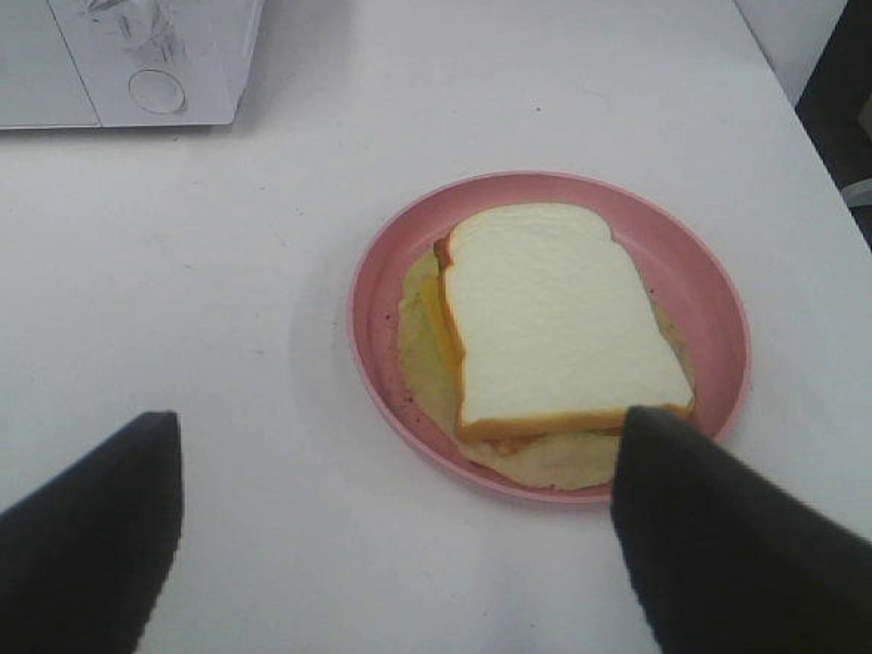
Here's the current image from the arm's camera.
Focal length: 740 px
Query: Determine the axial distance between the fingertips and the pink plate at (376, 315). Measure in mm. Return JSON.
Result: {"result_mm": 282}
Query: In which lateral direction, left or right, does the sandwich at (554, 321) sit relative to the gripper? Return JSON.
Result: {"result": "right"}
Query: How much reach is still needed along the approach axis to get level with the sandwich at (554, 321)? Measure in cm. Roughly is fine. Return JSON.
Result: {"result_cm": 23}
